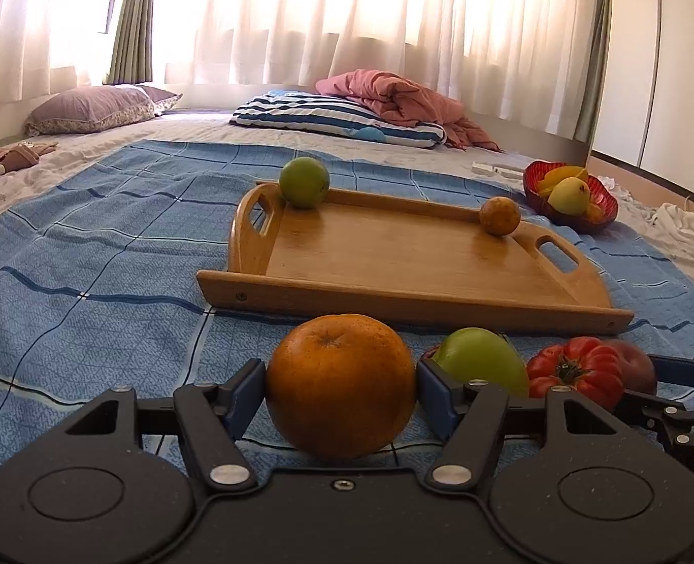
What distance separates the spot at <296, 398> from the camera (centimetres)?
I'd say 12.5 cm.

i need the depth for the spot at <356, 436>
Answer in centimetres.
It's 12.5 cm away.

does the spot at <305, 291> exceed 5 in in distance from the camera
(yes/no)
Yes.

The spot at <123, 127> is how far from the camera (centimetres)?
Approximately 104.8 cm.

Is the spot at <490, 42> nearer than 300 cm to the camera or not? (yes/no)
Yes.

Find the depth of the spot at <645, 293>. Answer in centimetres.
That's 39.1 cm.

